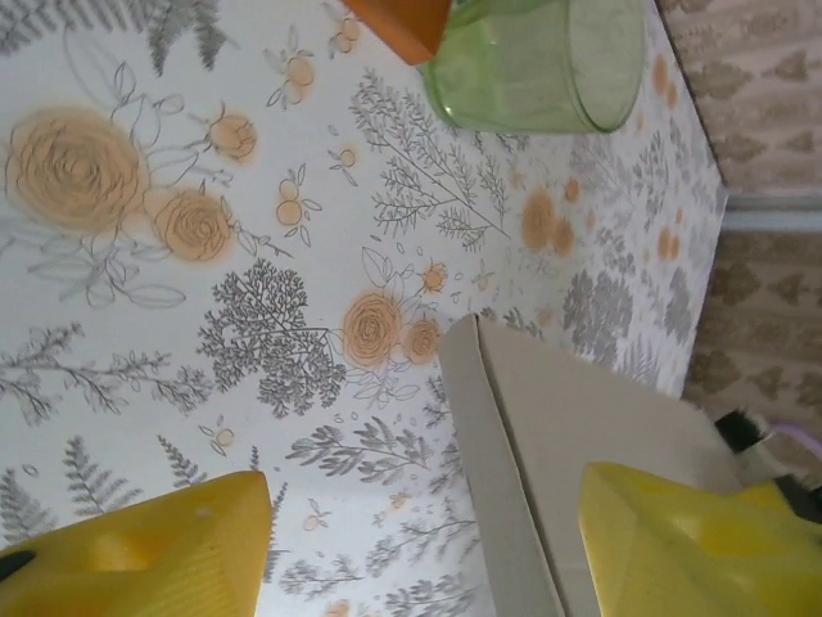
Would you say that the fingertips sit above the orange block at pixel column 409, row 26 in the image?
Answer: no
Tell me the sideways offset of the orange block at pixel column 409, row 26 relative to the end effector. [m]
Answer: 0.006 left
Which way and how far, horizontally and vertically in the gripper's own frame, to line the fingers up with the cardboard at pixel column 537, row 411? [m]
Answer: 0.047 right, then 0.053 down
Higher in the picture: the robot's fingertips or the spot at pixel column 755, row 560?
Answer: the robot's fingertips
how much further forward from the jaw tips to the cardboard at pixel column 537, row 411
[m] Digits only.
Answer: 0.094
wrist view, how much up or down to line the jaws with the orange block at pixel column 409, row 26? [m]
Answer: 0.090 up
